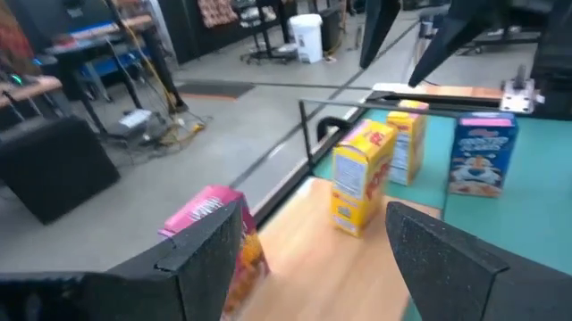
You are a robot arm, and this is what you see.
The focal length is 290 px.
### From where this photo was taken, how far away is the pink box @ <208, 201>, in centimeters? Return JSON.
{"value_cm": 26.3}

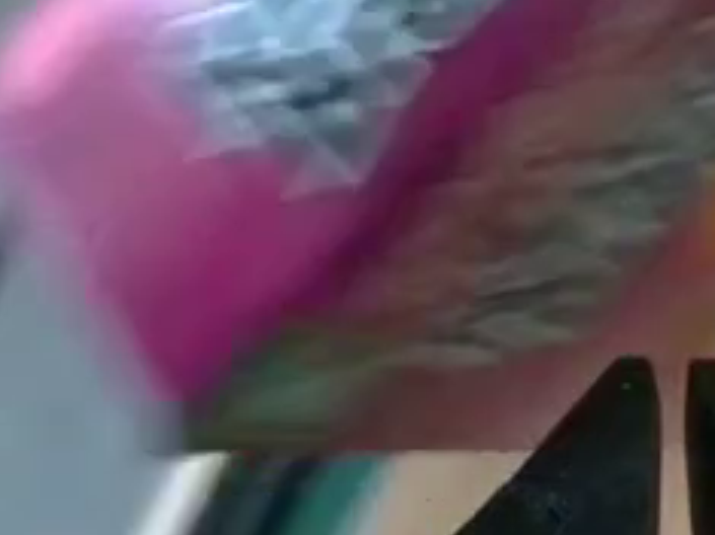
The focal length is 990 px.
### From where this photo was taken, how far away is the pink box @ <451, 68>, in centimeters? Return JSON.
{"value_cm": 6.9}

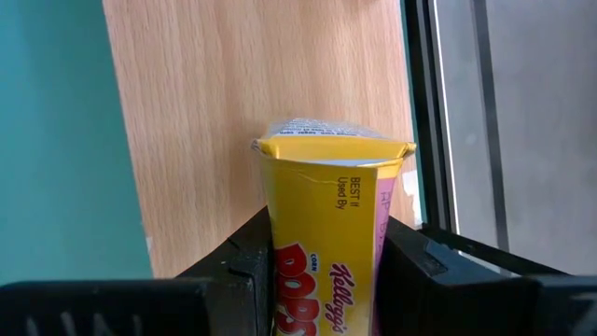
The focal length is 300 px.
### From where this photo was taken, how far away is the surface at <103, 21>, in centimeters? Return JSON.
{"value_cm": 19.2}

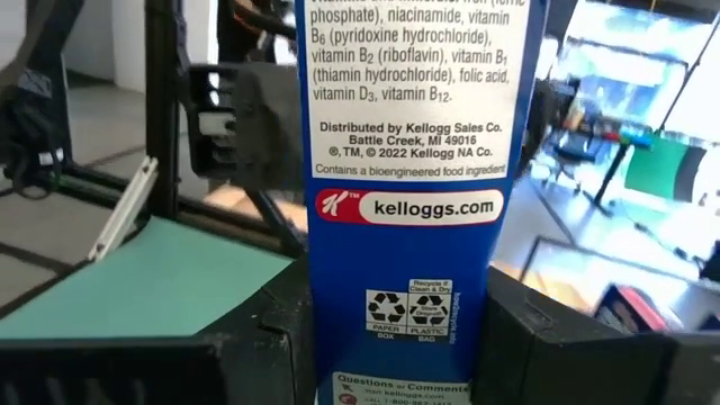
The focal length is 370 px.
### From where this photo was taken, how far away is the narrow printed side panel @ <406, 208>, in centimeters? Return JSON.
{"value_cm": 6.8}

